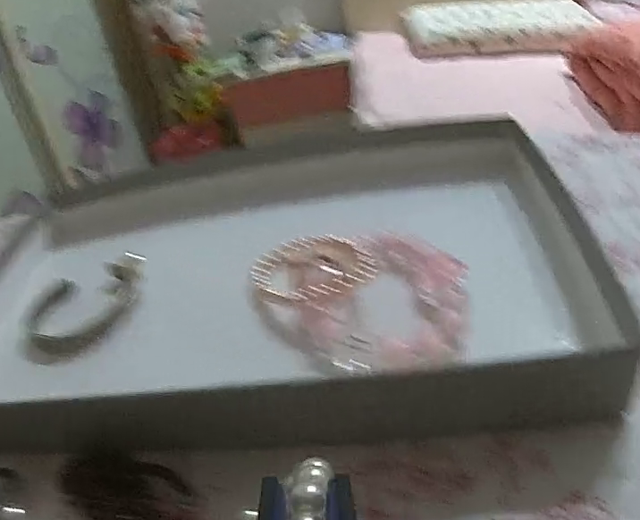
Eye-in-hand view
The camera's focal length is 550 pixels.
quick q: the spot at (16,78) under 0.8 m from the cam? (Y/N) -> N
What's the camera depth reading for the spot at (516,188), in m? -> 0.30 m
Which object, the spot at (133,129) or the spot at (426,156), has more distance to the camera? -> the spot at (133,129)
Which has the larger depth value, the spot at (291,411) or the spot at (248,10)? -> the spot at (248,10)
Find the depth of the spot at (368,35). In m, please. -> 2.01 m
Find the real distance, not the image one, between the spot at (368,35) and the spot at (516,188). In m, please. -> 1.90 m
